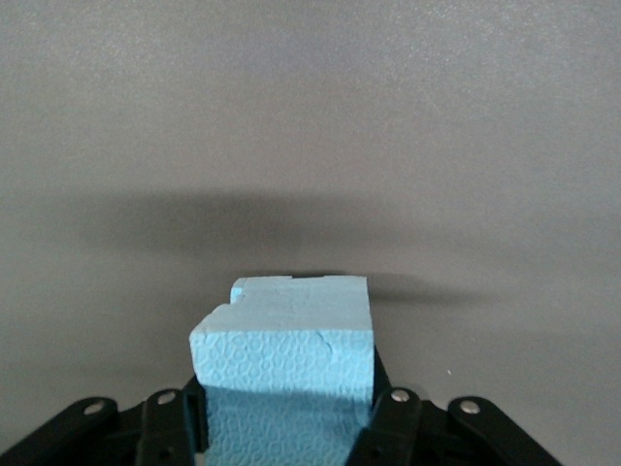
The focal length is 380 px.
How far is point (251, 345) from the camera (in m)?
0.115
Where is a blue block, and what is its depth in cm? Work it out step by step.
Location: (283, 354)
Edges: (195, 371), (373, 371)
Span in pixels = 373 - 195 = 178 px
Real span: about 5.6 cm
Depth = focal length * real span / span in pixels = 380 * 5.6 / 178 = 12.0 cm
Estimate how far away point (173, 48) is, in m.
0.169
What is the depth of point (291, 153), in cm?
17.5
